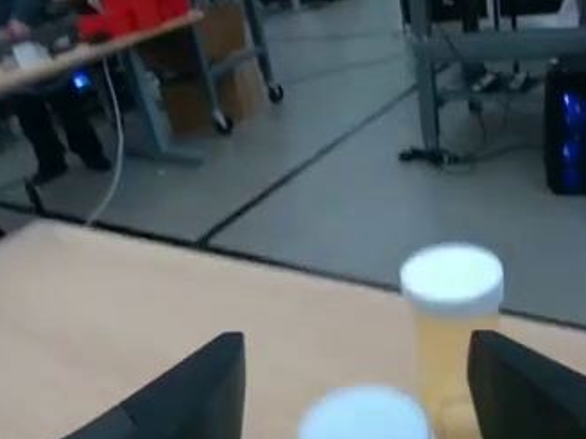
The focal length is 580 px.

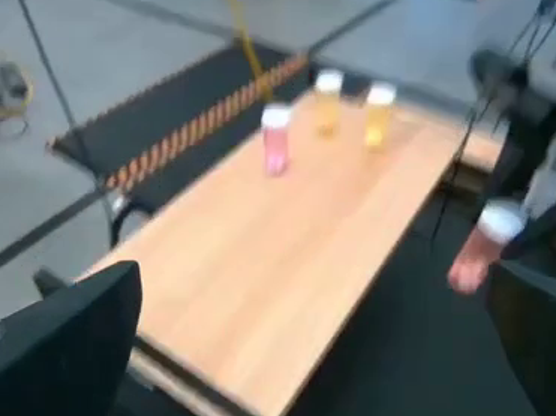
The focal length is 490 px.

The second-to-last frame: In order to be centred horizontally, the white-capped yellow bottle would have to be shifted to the left.
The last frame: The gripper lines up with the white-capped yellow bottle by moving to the right.
